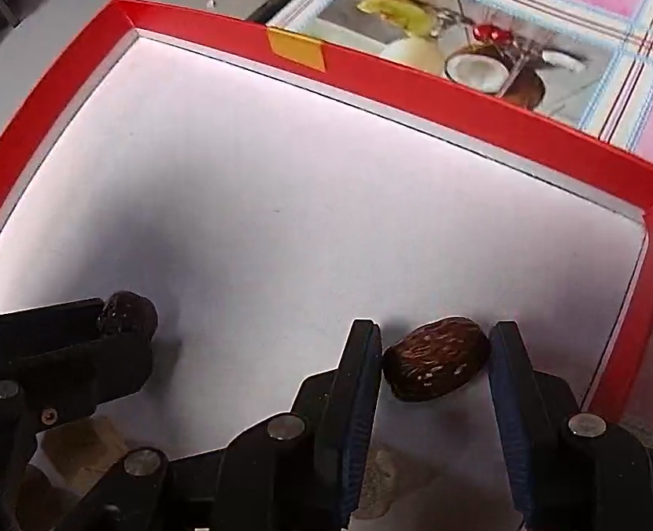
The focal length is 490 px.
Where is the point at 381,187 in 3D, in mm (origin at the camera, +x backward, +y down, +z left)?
(-152, -25, -18)

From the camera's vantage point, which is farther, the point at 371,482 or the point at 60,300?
the point at 60,300

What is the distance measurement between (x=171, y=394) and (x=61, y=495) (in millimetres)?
71

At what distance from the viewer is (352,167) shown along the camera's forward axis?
158 mm

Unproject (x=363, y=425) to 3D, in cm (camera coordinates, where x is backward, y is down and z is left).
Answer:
(-9.4, 3.3, -0.6)

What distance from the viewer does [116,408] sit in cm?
15.5

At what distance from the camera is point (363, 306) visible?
14.1 centimetres

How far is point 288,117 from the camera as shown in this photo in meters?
0.173

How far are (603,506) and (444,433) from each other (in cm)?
6.8

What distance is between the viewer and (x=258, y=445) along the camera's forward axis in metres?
0.082

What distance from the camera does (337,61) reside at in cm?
15.2

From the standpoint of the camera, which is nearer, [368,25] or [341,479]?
[341,479]

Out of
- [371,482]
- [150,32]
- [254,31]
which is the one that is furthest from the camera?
[150,32]

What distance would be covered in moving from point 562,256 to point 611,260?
15mm

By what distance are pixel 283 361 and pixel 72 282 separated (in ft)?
0.333

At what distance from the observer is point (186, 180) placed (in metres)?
0.178

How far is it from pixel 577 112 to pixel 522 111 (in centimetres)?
4.7

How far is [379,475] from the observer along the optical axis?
0.368ft

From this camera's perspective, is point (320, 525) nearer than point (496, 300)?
Yes

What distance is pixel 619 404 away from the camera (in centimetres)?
9.2

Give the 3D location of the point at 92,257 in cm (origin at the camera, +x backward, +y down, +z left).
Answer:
(-18.1, -0.1, 9.6)

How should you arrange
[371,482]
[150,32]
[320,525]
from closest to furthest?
[320,525]
[371,482]
[150,32]

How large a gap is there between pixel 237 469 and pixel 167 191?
12.8cm
